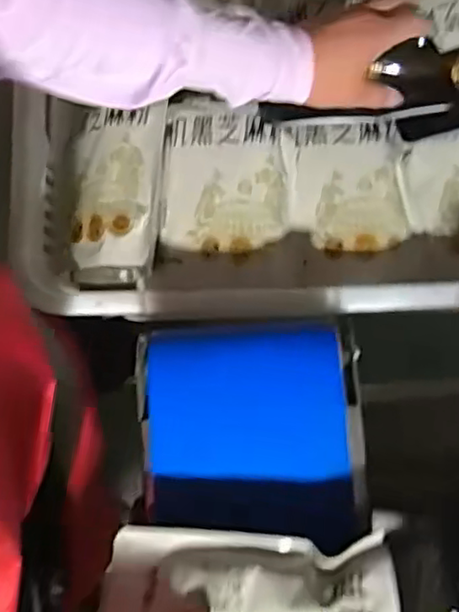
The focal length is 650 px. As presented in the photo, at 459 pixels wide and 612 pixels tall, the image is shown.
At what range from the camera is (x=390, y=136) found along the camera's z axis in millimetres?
589

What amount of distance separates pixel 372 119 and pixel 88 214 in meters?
0.269

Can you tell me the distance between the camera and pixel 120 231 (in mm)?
564

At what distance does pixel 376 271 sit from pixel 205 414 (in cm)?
20.9

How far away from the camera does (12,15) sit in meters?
0.357

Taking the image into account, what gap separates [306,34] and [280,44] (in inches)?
0.86

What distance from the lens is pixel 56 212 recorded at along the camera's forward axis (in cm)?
60.7

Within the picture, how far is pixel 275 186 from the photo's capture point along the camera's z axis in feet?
1.877

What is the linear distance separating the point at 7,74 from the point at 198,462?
0.289 m

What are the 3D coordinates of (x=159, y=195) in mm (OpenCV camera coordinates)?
(-64, -104, 584)

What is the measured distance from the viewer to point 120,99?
17.25 inches

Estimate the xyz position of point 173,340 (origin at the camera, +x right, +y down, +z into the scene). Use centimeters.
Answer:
(-4.1, 2.1, 48.3)

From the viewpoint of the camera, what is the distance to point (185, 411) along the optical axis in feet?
1.559

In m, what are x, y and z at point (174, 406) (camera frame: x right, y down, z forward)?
(-0.039, 0.067, 0.476)

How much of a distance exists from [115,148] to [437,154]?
0.951ft

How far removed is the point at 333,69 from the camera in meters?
0.455

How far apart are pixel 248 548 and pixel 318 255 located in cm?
25.1

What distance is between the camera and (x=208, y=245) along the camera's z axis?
0.570 metres
